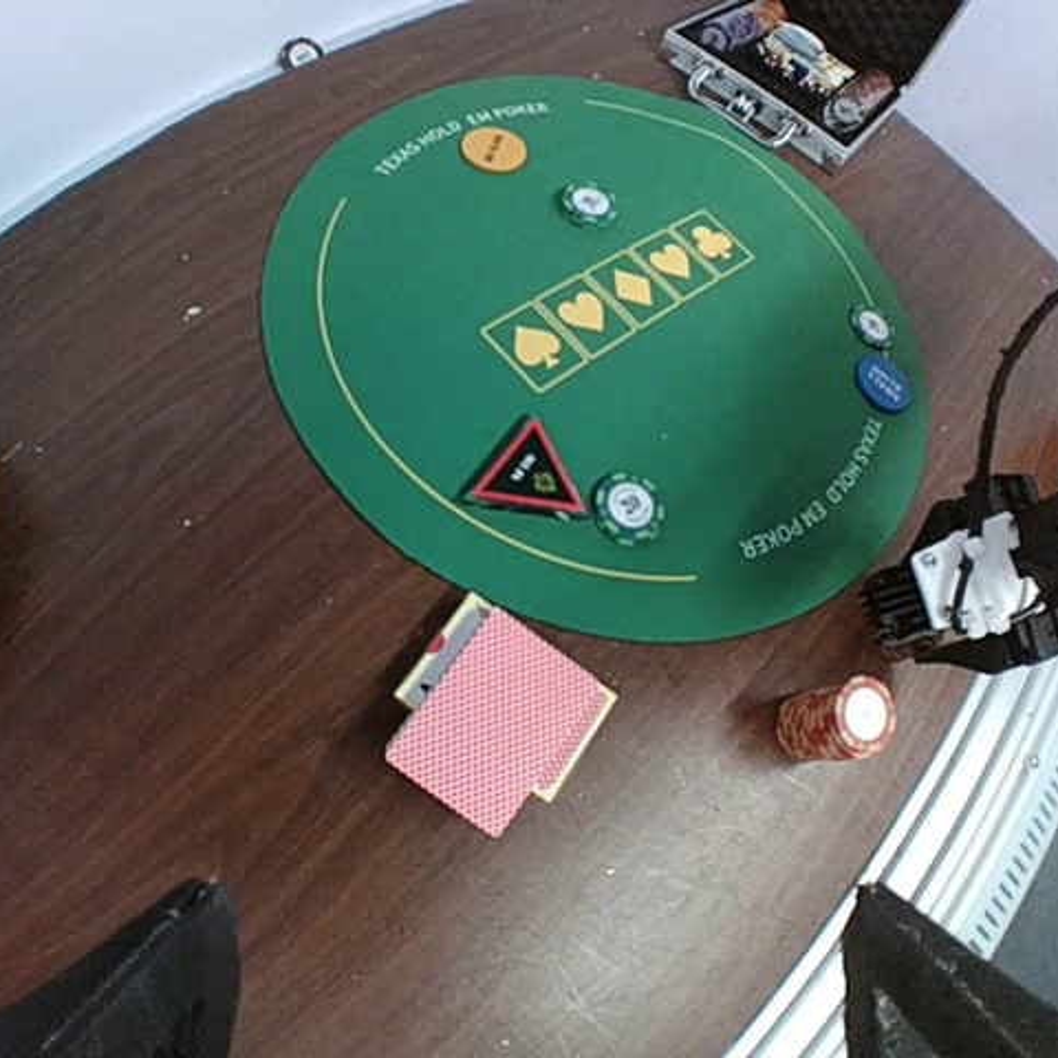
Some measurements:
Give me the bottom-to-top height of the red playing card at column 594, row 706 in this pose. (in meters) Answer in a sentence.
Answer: It stands 0.031 metres high.
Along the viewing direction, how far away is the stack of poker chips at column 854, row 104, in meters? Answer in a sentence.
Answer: The depth is 0.598 metres.
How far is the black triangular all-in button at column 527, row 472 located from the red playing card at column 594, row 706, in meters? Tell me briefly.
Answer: Around 0.133 metres, point to point.
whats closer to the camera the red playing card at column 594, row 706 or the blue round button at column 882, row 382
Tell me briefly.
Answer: The red playing card, by the look of it.
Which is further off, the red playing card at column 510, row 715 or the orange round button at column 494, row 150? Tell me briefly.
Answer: Probably the orange round button.
